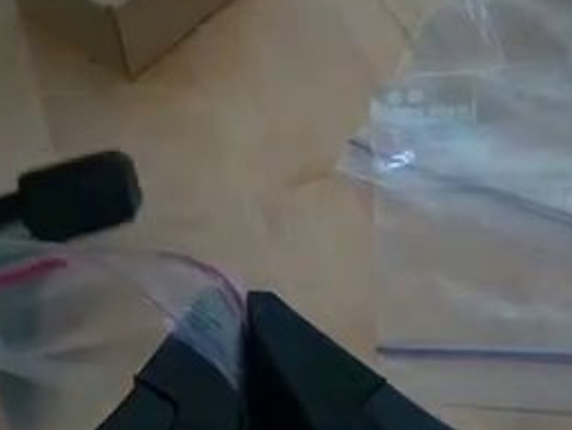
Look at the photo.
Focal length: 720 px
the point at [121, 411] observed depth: 0.067 meters.
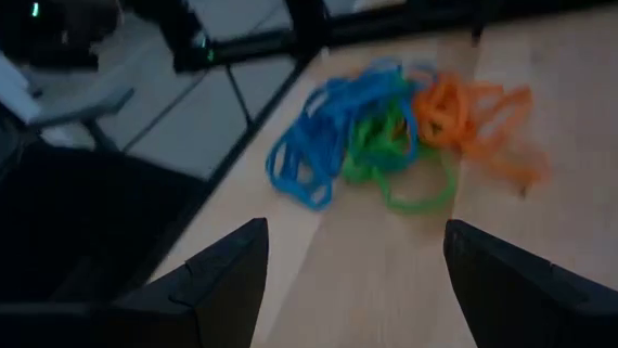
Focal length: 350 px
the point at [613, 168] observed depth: 0.196 meters.
